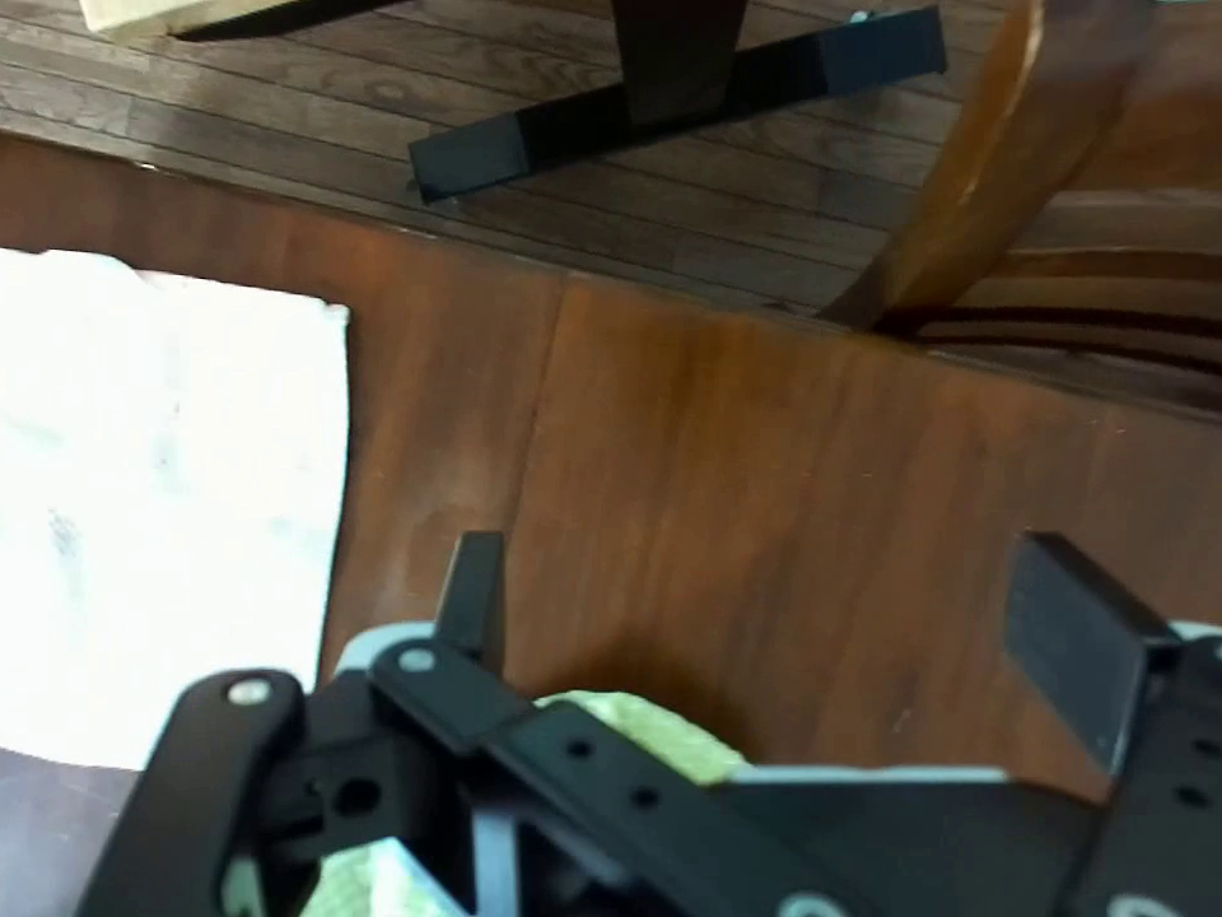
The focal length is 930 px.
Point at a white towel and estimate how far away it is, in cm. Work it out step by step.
Location: (87, 412)
Edges: (38, 755), (96, 256)
Size in pixels = sqrt((96 - 38)^2 + (755 - 256)^2) = 502 px
Actual size: about 28.2 cm
Distance = focal length * actual size / size in pixels = 930 * 28.2 / 502 = 52.2 cm
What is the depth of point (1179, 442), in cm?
44.0
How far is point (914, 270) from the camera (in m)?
0.391
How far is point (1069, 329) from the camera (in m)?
0.491
